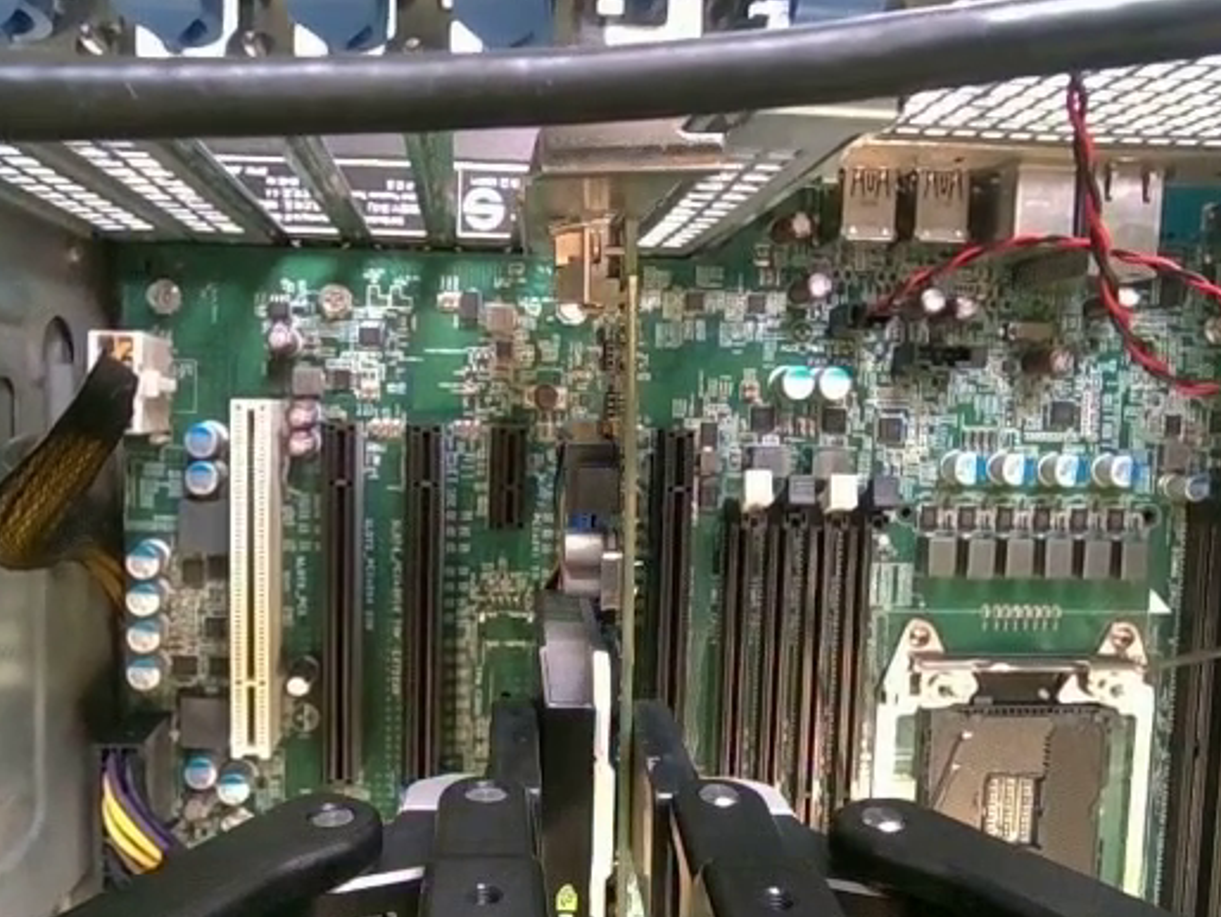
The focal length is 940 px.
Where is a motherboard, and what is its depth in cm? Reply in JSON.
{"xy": [908, 576], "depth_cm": 24.1}
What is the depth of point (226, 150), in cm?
15.2
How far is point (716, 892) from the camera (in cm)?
9.1
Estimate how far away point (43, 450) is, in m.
0.164
